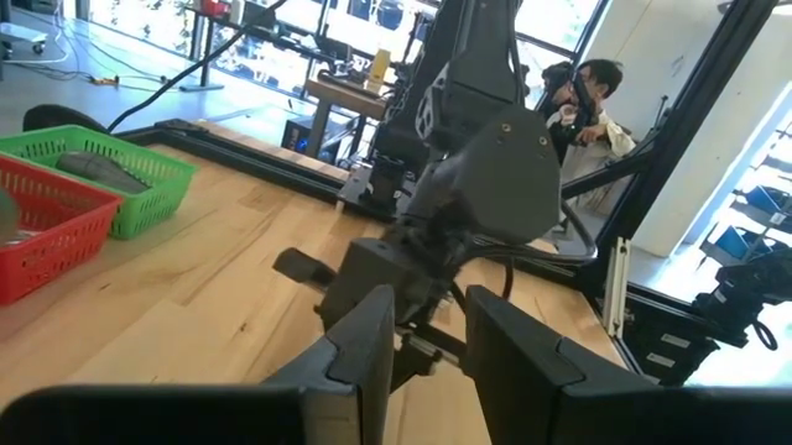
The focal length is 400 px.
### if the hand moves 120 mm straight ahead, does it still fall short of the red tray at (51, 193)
Yes.

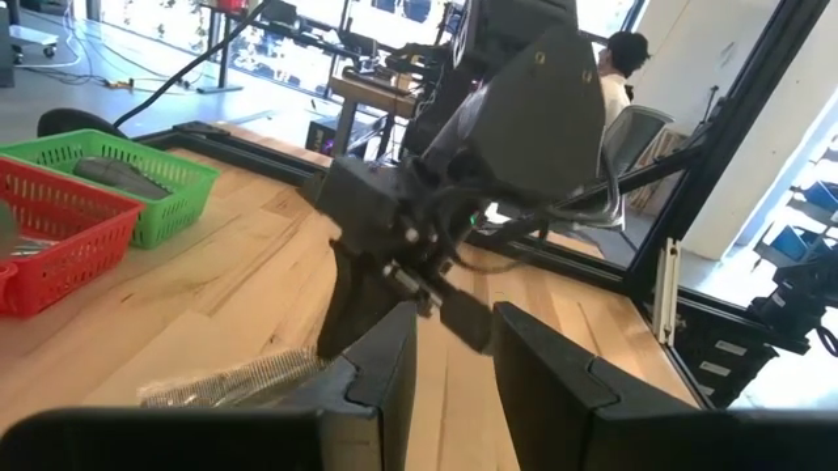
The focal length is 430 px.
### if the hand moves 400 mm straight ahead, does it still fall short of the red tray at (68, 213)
No.

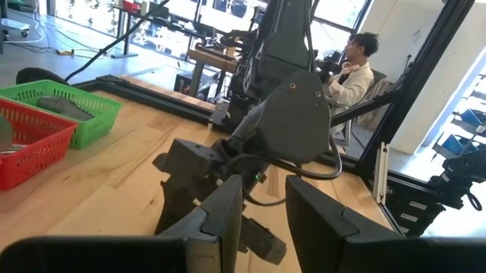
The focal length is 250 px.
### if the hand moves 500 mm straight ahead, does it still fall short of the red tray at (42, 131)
No.

